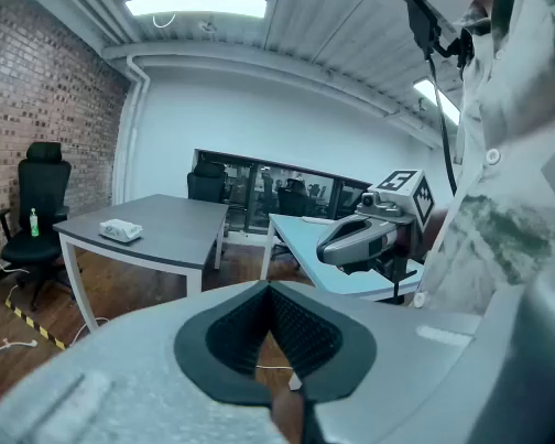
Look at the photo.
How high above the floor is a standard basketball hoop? 10 feet (about 3.05 metres)
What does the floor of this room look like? The floor looks like brown wood.
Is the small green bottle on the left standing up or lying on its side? The green bottle is standing upright.
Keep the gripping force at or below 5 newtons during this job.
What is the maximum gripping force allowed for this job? 5 newtons
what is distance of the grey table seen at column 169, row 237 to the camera ~69 cm.
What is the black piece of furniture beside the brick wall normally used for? Sitting on
